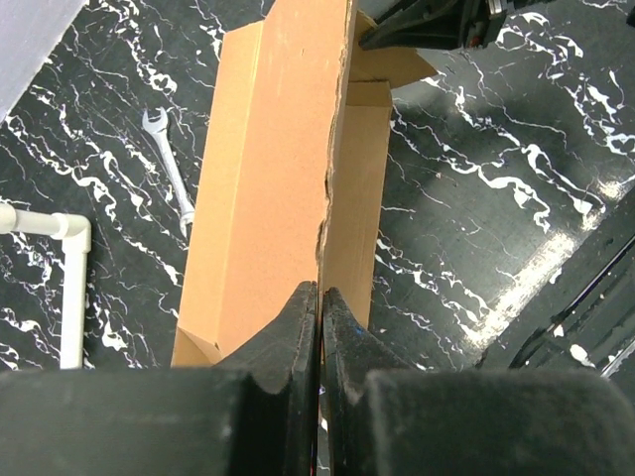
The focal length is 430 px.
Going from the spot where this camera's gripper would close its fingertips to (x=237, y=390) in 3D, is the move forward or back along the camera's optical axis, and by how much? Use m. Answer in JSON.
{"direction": "back", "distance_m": 0.112}

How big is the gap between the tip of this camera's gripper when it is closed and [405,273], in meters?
0.35

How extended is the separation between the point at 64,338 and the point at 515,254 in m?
0.57

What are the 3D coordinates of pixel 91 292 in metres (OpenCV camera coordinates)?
(-0.306, 0.073, 0.584)

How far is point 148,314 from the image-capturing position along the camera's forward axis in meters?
0.56

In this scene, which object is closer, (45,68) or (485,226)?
(485,226)

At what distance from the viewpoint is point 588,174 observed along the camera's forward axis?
0.45 meters

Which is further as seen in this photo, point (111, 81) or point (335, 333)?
point (111, 81)

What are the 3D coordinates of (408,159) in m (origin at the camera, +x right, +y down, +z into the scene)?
(0.105, -0.091, 0.492)

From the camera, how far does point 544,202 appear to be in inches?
17.95

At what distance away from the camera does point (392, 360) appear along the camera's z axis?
8.4cm

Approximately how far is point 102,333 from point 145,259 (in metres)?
0.12

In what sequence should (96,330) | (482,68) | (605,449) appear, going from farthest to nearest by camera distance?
(96,330) → (482,68) → (605,449)

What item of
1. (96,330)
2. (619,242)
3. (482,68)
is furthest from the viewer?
(96,330)

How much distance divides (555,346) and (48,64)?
75.8cm

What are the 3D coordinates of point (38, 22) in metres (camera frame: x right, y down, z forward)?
(-0.379, -0.293, 0.585)

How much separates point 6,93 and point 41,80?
5.1 cm

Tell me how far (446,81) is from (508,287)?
0.24 metres

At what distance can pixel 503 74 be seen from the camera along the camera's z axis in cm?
47.2

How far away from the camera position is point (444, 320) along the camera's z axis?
0.47 m

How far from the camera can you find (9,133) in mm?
630

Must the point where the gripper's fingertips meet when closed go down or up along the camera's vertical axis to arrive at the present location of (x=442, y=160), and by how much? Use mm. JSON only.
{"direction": "up", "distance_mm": 107}

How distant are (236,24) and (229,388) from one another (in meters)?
0.60

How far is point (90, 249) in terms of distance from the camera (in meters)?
0.59

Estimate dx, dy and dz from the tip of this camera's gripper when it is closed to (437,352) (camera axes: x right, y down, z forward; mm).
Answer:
(133, 109, 326)

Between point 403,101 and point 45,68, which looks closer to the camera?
point 403,101

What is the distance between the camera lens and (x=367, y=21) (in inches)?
12.96
